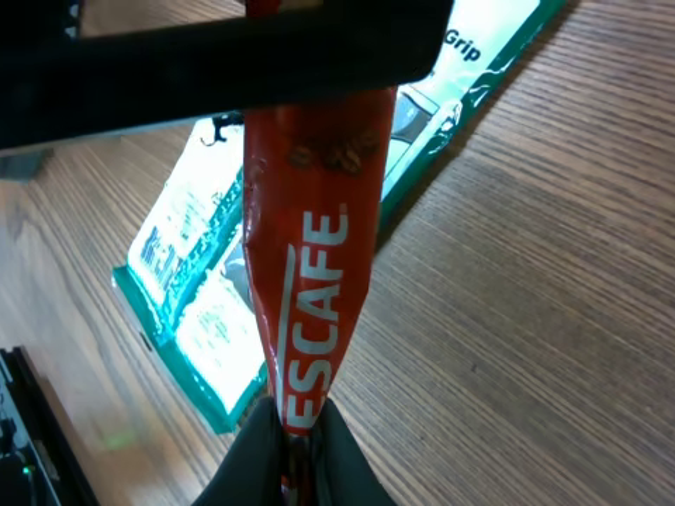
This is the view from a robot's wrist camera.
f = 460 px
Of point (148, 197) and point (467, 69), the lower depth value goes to point (467, 69).
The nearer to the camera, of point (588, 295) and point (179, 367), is point (588, 295).
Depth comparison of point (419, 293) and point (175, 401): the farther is point (175, 401).
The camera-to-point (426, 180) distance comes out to 0.20 meters.
